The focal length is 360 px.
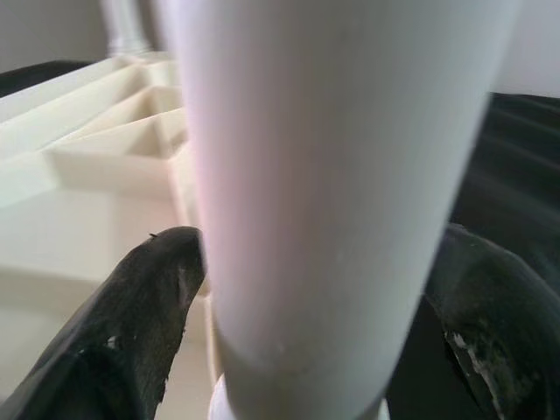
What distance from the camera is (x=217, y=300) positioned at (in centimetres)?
6.7

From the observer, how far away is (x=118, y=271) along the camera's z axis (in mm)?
68

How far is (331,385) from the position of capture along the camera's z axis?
0.198ft

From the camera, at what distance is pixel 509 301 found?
63 millimetres

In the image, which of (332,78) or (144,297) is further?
(144,297)

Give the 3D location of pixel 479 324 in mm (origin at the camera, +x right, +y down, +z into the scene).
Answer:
(37, 22, 66)

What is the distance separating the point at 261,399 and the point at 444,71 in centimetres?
6.2

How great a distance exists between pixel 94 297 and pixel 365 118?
0.180ft

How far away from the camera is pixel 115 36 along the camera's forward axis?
0.508 metres

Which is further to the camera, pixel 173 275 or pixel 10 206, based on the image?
pixel 10 206

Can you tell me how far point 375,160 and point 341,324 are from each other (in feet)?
0.087

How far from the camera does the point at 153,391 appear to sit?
64mm

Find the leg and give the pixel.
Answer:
(333, 174)

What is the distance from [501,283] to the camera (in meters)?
0.065

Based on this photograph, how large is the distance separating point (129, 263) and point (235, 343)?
0.026 meters

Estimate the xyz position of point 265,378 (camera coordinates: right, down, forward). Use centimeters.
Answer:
(-0.3, 3.1, 6.3)

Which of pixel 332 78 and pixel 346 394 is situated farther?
pixel 346 394

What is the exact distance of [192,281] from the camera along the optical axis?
7.9 cm
